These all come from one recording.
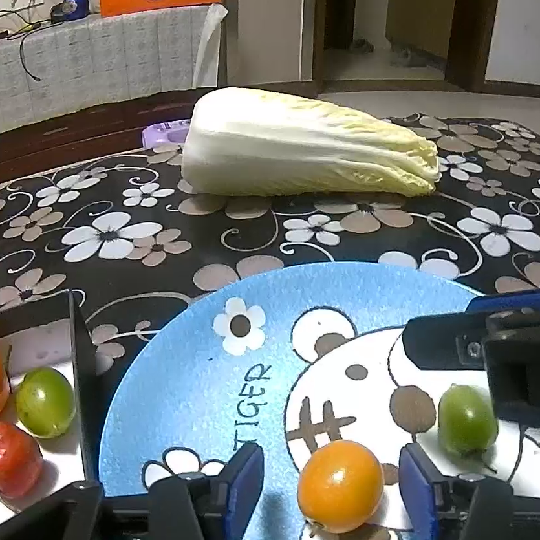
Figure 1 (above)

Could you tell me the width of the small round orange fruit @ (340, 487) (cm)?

3.1 centimetres.

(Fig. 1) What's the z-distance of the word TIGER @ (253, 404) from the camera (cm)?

22.0 centimetres.

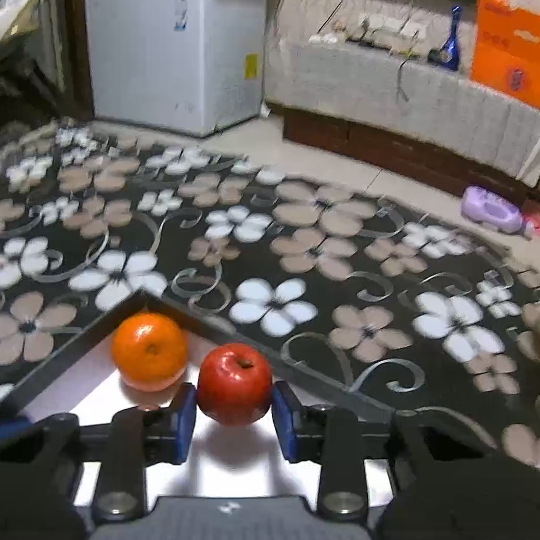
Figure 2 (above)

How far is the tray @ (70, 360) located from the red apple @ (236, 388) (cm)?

10.5 centimetres.

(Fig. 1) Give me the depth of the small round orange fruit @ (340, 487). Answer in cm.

16.5 centimetres.

